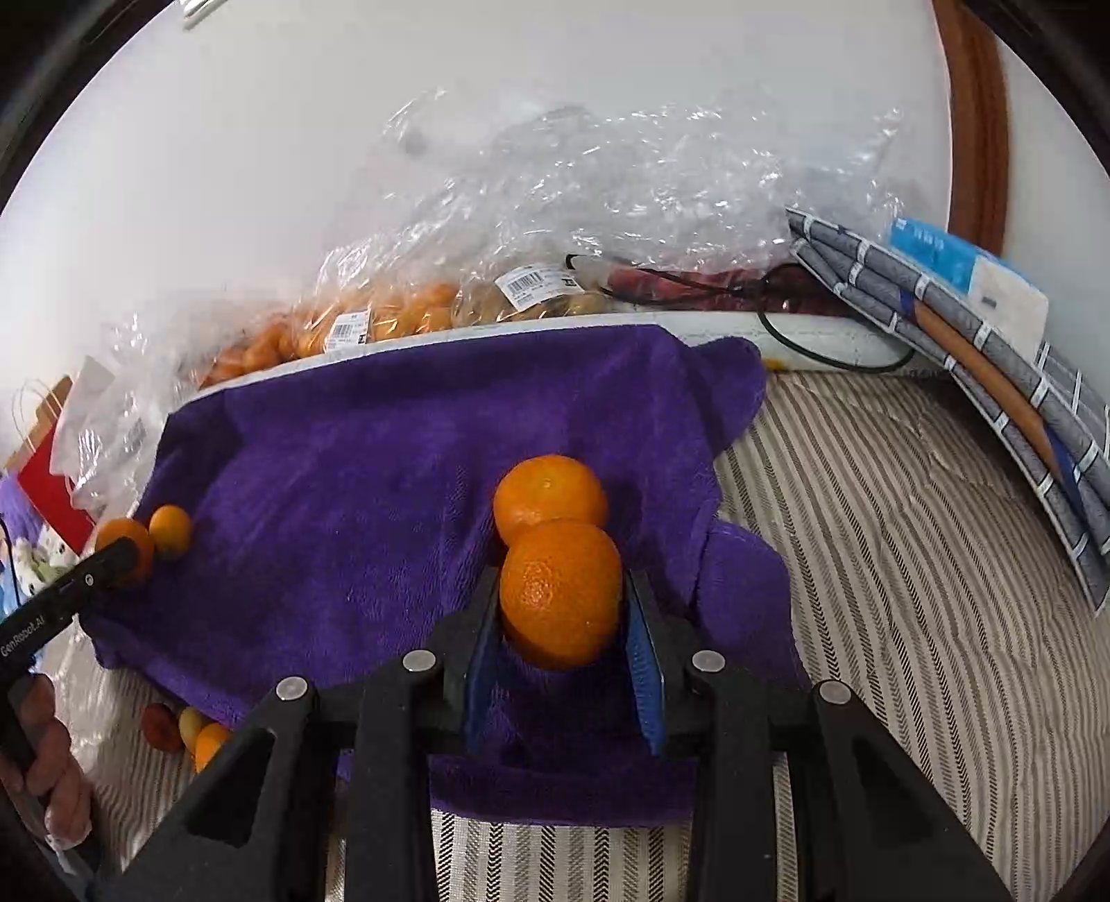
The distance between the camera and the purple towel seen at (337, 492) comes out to 20 cm.
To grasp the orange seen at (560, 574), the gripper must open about 3 cm.
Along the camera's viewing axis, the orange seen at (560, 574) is 10 cm out.
